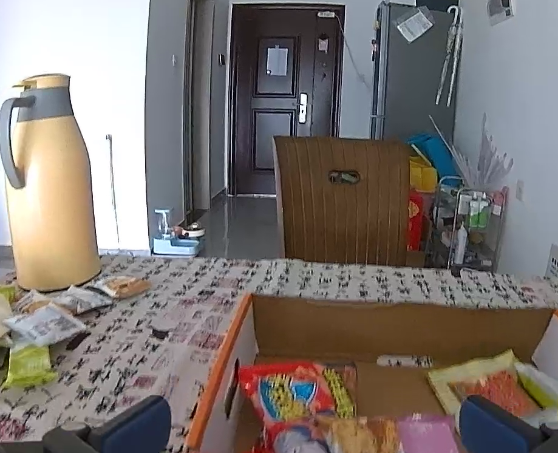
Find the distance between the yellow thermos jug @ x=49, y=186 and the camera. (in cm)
58 cm
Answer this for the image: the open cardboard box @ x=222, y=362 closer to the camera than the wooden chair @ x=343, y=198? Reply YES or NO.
YES
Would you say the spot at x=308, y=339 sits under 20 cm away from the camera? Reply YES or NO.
NO
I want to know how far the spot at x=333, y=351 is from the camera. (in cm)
44 cm
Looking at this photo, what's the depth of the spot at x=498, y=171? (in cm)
209 cm
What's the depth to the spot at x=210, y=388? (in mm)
281 mm
